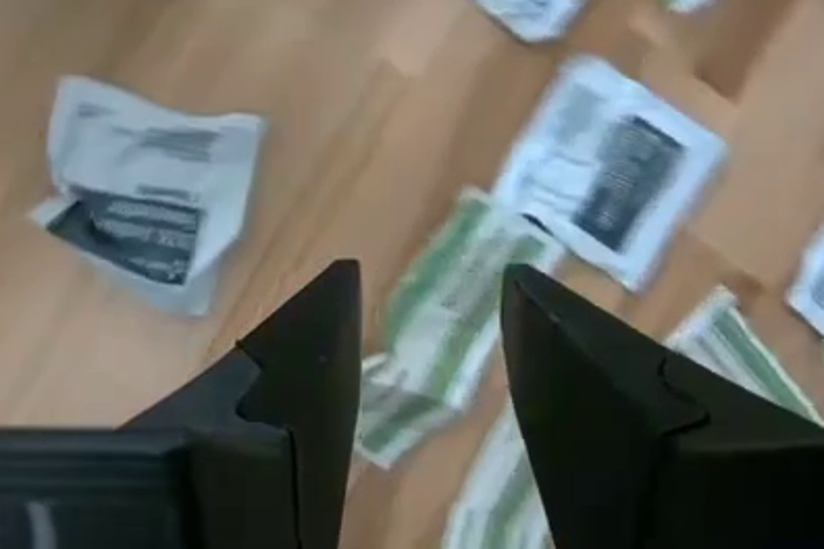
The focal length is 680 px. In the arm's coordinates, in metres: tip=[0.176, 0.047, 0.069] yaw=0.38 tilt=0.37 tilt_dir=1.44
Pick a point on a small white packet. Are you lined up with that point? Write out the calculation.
Small white packet: pixel (612, 167)
Where the gripper would land: (370, 249)
Gap right in the picture ~ 0.069 m
Gap up in the picture ~ 0.023 m
Picture right, in the arm's axes = (cos(yaw), sin(yaw)) = (cos(0.38), sin(0.38)) = (0.929, 0.371)
Picture up, in the arm's axes = (-sin(yaw), cos(yaw)) = (-0.371, 0.929)
Move = gap right * picture right + gap up * picture up = 0.069 * (0.929, 0.371) + 0.023 * (-0.371, 0.929) = (0.056, 0.047) m
Target = tip + move = (0.176, 0.047) + (0.056, 0.047) = (0.232, 0.094) m
Distance to move = sqrt(0.056**2 + 0.047**2) = 0.073 m
Lined up (within 0.02 m)? 0.073 >= 0.02, so no
